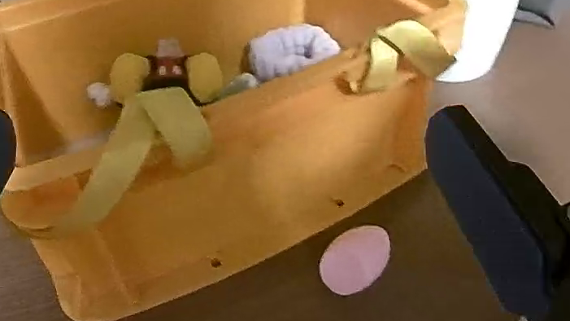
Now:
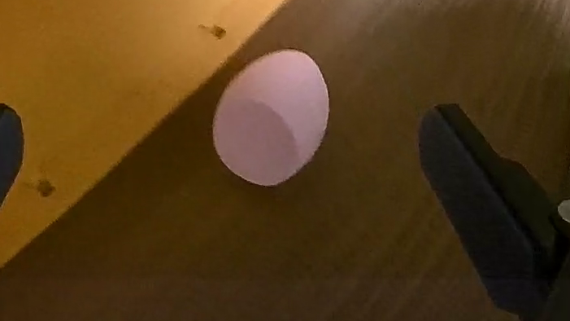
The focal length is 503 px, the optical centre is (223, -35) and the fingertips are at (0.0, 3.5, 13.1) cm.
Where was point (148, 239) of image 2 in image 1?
[266, 304]
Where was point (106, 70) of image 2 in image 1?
[274, 210]
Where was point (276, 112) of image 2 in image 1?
[358, 257]
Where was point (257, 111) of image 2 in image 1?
[348, 254]
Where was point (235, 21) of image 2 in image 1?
[351, 199]
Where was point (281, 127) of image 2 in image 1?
[359, 266]
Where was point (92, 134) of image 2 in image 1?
[252, 240]
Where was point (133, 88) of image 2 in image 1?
[282, 222]
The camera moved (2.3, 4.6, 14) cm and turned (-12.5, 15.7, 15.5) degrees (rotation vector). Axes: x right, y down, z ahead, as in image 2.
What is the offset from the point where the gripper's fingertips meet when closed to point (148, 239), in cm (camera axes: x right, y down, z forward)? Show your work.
Match in image 1: (266, 304)
Lens distortion: too large to triangulate
Depth ~ 15.4 cm
Right of the camera ~ -2.6 cm
Down from the camera ~ 9.4 cm
Offset = (right, down, depth) - fingertips = (-2.6, 9.4, 15.4) - (0.0, 3.5, 13.1) = (-2.6, 5.9, 2.3) cm
Between the fingers? no
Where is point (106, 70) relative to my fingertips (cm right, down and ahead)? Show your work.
Match in image 1: (274, 210)
Lens distortion: too large to triangulate
Depth ~ 17.2 cm
Right of the camera = (x - centre x) * depth / focal length = (106 - 223) * 17.2 / 503 = -4.0 cm
Down from the camera = (y - centre y) * depth / focal length = (70 - (-35)) * 17.2 / 503 = 3.6 cm
Offset = (right, down, depth) - fingertips = (-4.0, 3.6, 17.2) - (0.0, 3.5, 13.1) = (-4.0, 0.1, 4.1) cm
Between the fingers? no
